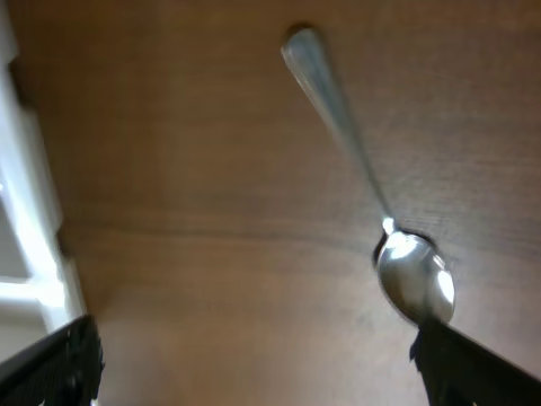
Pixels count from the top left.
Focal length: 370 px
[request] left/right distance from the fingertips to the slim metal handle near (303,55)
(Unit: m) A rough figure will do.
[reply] right 0.02
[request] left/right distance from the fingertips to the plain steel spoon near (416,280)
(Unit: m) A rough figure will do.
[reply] right 0.10
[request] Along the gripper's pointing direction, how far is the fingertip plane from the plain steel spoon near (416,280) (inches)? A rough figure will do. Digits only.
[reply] 5
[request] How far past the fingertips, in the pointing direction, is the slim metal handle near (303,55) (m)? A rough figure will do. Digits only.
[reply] 0.12
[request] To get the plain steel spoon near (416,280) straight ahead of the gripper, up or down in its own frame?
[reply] down
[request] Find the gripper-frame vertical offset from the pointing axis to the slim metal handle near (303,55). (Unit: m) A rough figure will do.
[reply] up 0.06
